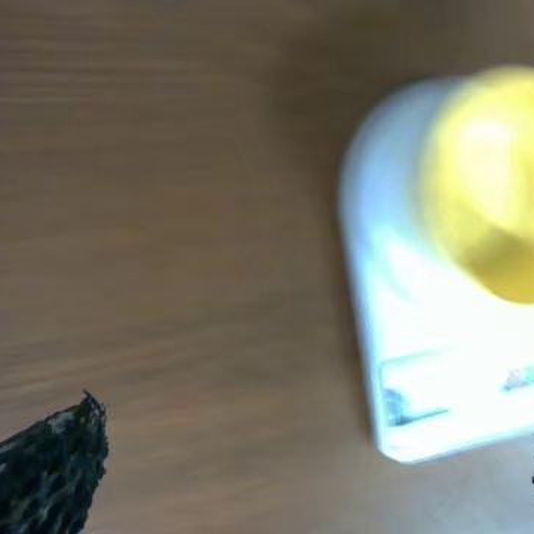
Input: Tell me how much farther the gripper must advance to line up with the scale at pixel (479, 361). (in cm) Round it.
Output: 17 centimeters
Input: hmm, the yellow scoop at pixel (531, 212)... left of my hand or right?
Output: Right
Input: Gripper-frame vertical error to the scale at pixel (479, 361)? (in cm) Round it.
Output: 11 centimeters down
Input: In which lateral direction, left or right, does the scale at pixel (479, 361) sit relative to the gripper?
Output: Right
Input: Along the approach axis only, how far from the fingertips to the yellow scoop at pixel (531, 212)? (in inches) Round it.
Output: 8 inches
